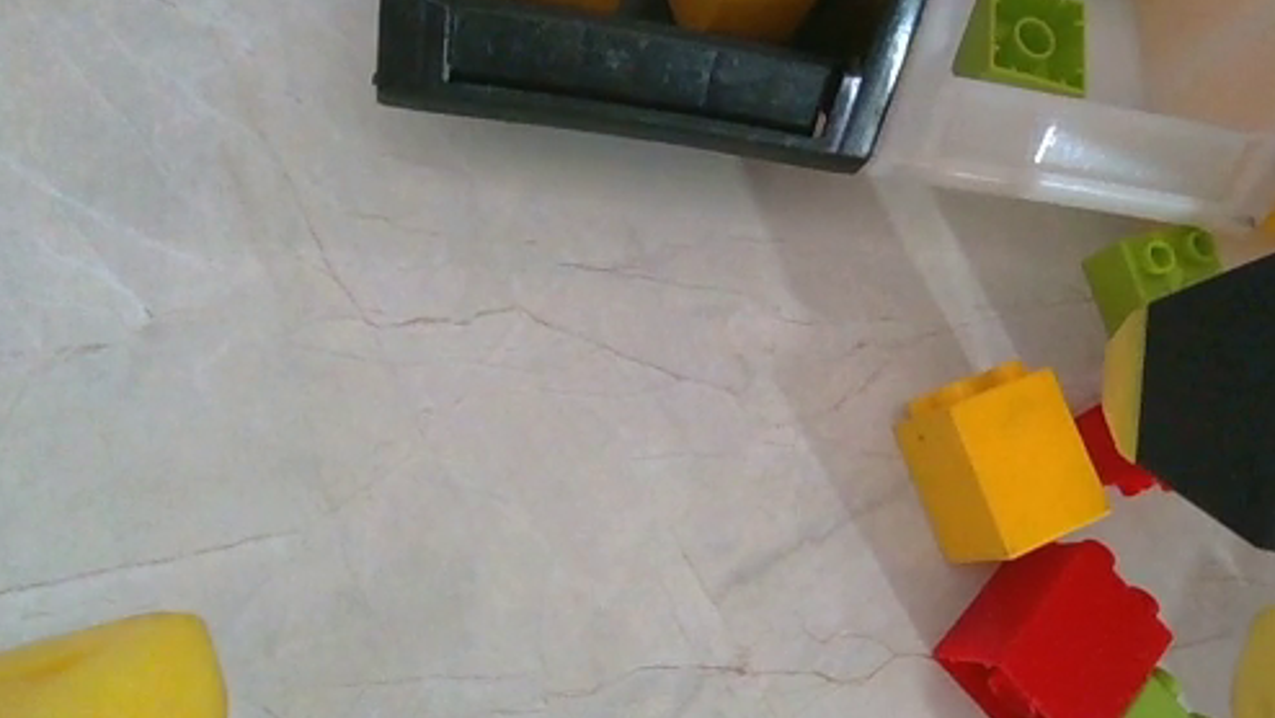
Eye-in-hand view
To fit around the yellow brick at (x=1000, y=461), the fingers should spread 4.3 cm.
From the lens, the red brick at (x=1056, y=641) is about 23.3 cm away.
The segment joining the red brick at (x=1056, y=641) and the yellow brick at (x=1000, y=461) has a length of 4.3 cm.
